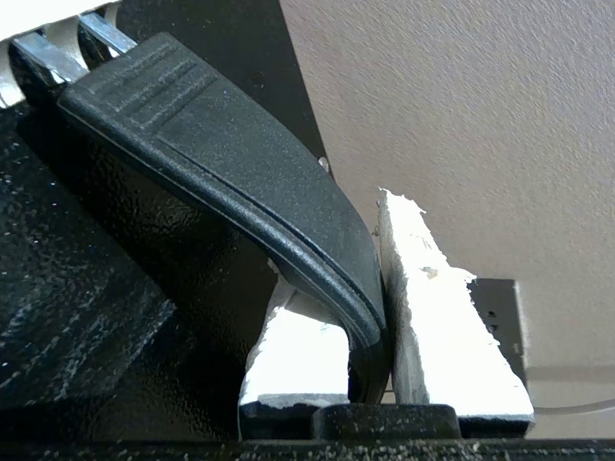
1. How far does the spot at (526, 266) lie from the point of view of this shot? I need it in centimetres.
roughly 32.7 centimetres
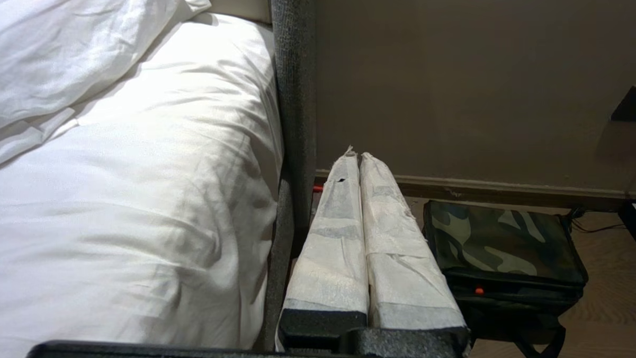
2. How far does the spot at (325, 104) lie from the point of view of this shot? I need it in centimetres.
roughly 90.7 centimetres
